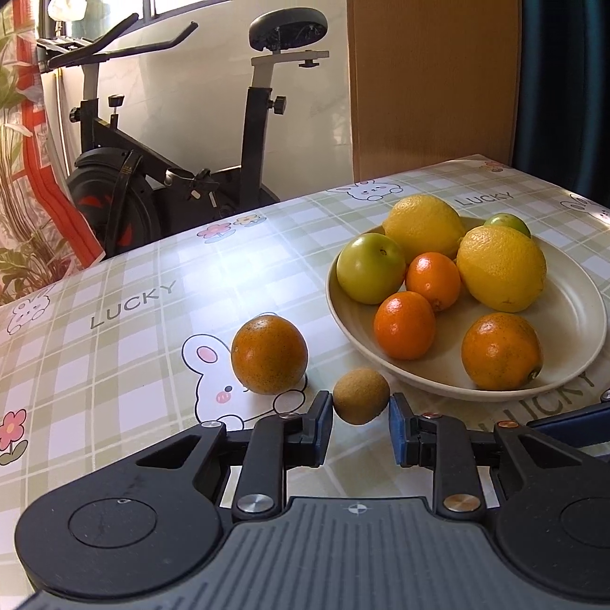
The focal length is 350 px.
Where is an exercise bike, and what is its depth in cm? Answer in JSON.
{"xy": [178, 179], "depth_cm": 69.6}
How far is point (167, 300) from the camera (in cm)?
26.6
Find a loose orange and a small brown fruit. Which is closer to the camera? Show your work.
Loose orange: at (270, 360), depth ≈ 17.0 cm
Small brown fruit: at (361, 397), depth ≈ 14.2 cm
Comparison: 14.2 < 17.0
Answer: small brown fruit
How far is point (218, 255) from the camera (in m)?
0.319
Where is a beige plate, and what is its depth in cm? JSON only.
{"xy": [596, 329], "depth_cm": 18.6}
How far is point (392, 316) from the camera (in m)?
0.189
